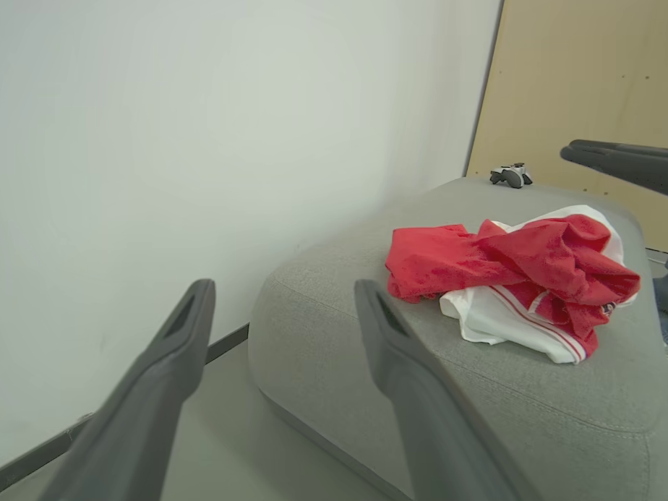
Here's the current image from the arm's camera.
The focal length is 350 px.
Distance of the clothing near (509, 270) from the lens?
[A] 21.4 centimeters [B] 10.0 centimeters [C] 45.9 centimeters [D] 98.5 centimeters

[C]

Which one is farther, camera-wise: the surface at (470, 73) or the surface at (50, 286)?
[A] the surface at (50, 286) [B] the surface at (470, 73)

[B]

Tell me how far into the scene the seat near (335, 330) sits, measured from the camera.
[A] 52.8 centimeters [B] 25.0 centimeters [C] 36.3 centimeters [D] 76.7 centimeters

[A]

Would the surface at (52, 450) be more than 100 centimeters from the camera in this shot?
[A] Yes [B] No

[B]

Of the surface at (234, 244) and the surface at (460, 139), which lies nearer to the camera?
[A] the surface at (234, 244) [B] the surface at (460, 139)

[A]

